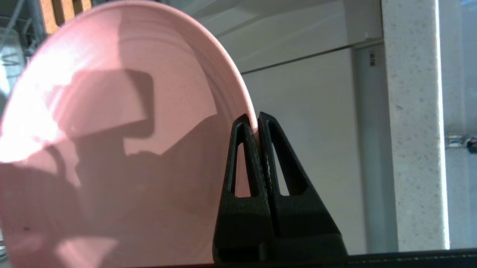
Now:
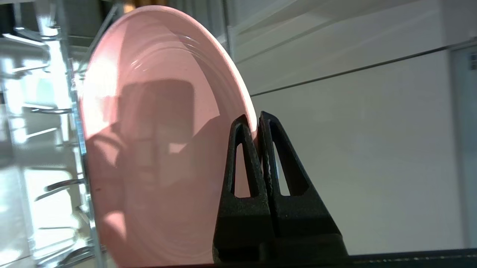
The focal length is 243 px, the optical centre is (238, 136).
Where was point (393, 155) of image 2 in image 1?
[313, 142]
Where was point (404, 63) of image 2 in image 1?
[318, 58]
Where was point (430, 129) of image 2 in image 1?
[339, 117]
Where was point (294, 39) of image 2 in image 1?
[227, 33]
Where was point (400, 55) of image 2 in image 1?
[315, 51]
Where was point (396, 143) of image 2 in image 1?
[315, 131]
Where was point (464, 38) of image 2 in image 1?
[360, 38]
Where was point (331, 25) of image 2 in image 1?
[259, 21]
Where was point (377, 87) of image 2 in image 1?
[298, 80]
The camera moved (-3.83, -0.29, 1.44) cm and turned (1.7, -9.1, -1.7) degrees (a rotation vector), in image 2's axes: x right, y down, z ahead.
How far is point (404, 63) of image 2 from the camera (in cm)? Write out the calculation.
Match in image 1: (318, 58)
Lens distortion: small
Without the rotation = (318, 58) rotated by (-1.7, 9.1, 1.7) degrees = (365, 64)
Parallax in x = 365 − 404 = -39 px
Pixels from centre = 365 − 238 = 127 px
Depth = (focal length × move right − pixels from centre × move ahead) / parallax = (243 × (-3.83) − 127 × 1.44) / (-39) = (-930.69 − 182.88) / (-39) = -1113.57 / (-39) = 28.6 cm
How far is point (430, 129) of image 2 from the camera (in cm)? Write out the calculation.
Match in image 1: (339, 117)
Lens distortion: small
Without the rotation = (339, 117) rotated by (-1.7, 9.1, 1.7) degrees = (388, 127)
Parallax in x = 388 − 430 = -42 px
Pixels from centre = 388 − 238 = 150 px
Depth = (focal length × move right − pixels from centre × move ahead) / parallax = (243 × (-3.83) − 150 × 1.44) / (-42) = (-930.69 − 216) / (-42) = -1146.69 / (-42) = 27.3 cm
